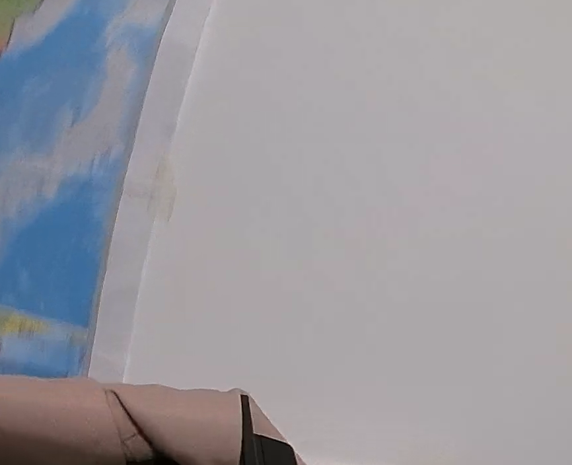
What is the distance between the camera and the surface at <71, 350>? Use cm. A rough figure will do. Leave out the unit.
21
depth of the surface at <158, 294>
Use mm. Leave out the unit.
237
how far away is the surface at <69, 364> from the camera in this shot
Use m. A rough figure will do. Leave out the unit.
0.21
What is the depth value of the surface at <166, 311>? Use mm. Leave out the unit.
237
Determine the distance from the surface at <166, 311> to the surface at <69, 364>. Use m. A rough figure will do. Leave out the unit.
0.07
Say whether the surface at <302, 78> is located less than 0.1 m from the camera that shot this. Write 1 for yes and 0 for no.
0
